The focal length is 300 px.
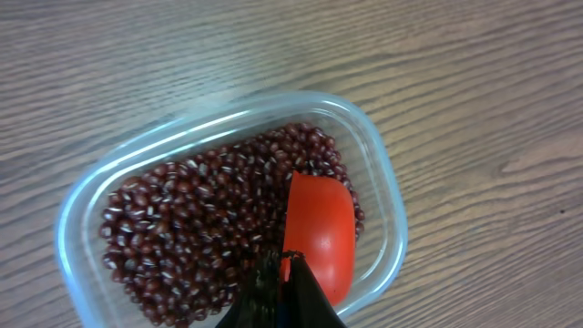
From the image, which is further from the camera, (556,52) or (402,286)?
(556,52)

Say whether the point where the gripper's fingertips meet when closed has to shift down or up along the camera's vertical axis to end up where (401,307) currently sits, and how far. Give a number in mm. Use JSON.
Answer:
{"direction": "down", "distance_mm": 82}

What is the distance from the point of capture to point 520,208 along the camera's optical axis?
25.9 centimetres

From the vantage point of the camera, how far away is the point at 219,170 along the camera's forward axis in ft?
0.553

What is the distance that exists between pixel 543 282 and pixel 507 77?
0.187 m

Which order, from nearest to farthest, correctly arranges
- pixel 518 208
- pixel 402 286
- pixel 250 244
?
pixel 250 244
pixel 402 286
pixel 518 208

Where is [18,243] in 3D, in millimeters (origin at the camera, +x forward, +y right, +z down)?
(183, -169, 51)

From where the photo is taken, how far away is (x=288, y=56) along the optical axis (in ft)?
0.705

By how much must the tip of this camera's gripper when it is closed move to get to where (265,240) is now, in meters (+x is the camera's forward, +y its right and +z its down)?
(0.079, -0.014, 0.011)

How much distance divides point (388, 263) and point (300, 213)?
64 mm

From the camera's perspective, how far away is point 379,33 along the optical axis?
22.9 centimetres

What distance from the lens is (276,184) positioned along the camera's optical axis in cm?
17.7

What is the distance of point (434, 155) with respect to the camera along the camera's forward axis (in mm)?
241

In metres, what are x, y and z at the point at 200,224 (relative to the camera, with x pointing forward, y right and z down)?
(0.162, -0.048, 0.034)

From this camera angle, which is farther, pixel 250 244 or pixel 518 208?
pixel 518 208

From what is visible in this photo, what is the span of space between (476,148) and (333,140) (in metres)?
0.149

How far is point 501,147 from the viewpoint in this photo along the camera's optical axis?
25.4 centimetres

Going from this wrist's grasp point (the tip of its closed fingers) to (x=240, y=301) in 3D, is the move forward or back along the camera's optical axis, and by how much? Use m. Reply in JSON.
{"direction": "back", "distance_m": 0.030}

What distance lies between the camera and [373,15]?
0.747ft

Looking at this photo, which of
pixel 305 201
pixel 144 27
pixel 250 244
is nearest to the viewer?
pixel 305 201

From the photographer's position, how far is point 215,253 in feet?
0.545

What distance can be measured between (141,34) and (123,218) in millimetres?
124

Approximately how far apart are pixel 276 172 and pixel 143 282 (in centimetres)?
9.1

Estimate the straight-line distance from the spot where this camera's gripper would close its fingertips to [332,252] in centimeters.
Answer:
2.9

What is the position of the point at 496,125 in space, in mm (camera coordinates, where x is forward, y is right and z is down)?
(252, 178, -32)

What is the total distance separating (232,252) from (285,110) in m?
0.087
